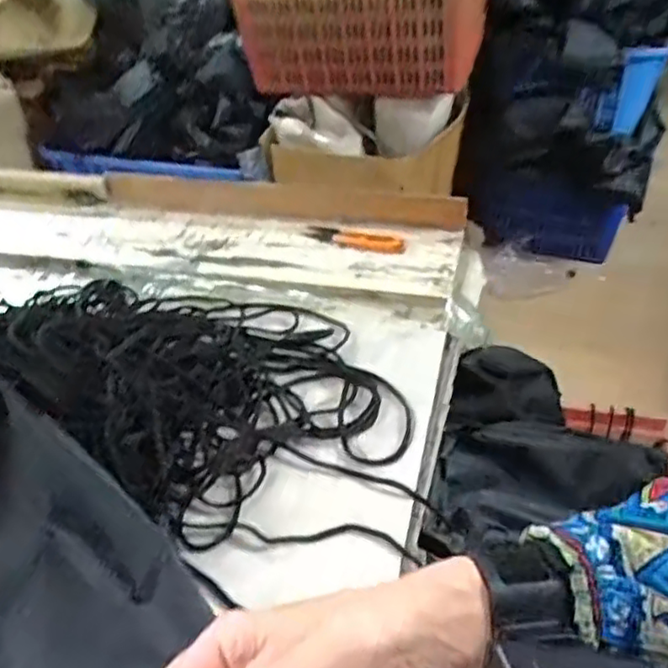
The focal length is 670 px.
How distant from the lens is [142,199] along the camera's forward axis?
690mm

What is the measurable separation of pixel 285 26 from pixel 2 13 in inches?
31.60

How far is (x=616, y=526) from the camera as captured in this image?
0.309 metres

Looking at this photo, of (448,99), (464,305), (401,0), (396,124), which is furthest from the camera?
(396,124)

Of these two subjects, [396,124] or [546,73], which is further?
[396,124]

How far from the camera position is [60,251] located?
2.135 ft

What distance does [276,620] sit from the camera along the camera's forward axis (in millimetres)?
283

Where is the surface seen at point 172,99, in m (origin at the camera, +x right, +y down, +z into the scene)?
(-0.382, -0.556, 1.598)

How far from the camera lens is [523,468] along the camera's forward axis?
1077mm

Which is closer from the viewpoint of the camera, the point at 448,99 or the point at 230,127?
the point at 448,99

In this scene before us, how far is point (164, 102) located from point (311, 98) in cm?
37.0

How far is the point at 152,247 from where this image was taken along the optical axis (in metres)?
0.633

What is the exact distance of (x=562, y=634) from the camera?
28.4 cm

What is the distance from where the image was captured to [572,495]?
3.568ft

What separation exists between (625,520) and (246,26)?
140.8 cm

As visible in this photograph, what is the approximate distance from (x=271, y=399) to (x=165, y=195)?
0.305 meters

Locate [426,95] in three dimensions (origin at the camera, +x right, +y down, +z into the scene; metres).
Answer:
(0.191, -0.496, 1.399)

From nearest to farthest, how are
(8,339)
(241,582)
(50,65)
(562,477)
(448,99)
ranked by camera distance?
(241,582), (8,339), (562,477), (448,99), (50,65)

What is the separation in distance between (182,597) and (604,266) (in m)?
1.625

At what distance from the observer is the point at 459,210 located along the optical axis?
0.607m

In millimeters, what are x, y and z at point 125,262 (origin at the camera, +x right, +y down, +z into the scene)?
(-193, -66, 623)

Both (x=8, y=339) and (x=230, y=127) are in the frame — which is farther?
(x=230, y=127)

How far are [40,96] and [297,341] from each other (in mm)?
1651
